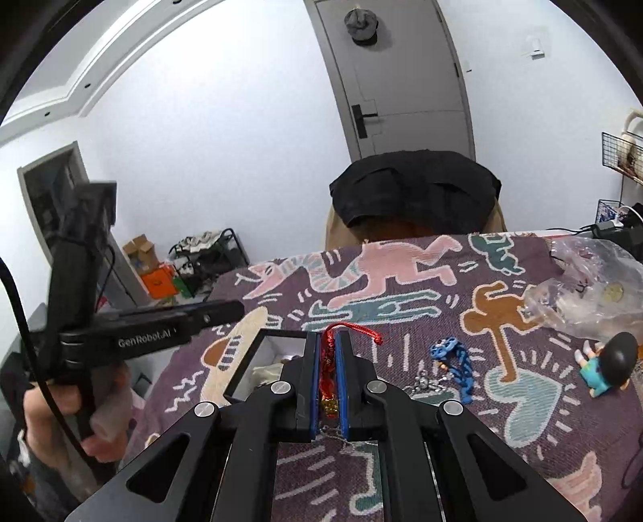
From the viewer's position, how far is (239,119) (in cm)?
140.4

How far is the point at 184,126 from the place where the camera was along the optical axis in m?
1.417

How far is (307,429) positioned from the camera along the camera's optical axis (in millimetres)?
68

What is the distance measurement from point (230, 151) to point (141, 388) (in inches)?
71.05

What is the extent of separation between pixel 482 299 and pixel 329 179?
1487 mm

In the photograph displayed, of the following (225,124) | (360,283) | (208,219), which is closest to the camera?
(360,283)

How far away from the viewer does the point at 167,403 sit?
311mm

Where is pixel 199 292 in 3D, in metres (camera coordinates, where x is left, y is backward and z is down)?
(1.160, -2.082, 0.145)

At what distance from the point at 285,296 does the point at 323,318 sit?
112mm

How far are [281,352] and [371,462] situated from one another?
20.9 cm

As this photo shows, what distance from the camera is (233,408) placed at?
0.071m

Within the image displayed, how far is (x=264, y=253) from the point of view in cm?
202.5

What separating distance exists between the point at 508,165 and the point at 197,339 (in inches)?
61.50

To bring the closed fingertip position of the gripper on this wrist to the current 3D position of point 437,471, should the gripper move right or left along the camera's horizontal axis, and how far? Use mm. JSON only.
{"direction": "right", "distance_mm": 32}

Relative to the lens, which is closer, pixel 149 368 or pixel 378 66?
pixel 378 66

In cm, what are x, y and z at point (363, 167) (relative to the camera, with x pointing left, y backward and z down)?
(-11.1, -67.7, -32.2)

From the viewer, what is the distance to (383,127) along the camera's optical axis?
1.367 m

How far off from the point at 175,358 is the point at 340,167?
153.7 centimetres

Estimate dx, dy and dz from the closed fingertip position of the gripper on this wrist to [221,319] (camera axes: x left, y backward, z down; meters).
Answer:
(0.081, -0.048, -0.004)

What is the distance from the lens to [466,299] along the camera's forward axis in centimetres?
35.2

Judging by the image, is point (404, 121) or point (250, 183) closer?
point (404, 121)

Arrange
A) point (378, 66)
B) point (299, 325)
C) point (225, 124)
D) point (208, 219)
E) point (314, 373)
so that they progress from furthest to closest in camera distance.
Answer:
point (208, 219) > point (225, 124) > point (378, 66) > point (299, 325) > point (314, 373)

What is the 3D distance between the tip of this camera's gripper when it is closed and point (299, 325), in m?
0.289

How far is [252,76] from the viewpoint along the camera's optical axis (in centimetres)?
121.6

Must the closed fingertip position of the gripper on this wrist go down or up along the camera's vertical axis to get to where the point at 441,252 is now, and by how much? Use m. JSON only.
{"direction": "up", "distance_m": 0.083}

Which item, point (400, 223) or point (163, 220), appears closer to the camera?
point (400, 223)

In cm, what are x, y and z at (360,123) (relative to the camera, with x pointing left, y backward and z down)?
(-22.7, -136.6, -98.9)
